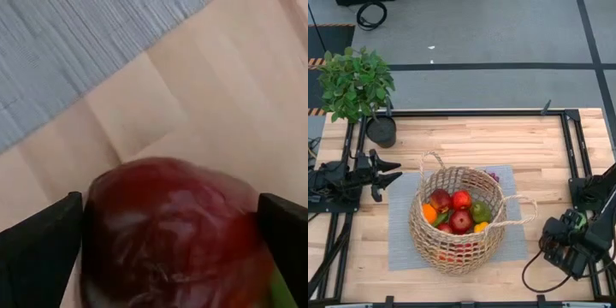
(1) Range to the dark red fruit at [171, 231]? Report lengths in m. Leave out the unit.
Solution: 0.088
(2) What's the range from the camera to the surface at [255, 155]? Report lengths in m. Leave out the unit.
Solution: 0.163
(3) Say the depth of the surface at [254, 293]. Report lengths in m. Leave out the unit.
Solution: 0.097
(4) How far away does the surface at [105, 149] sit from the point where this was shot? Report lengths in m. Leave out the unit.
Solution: 0.156
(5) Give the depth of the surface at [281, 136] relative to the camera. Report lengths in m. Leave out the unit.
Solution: 0.164
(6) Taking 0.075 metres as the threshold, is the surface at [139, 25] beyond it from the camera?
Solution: yep
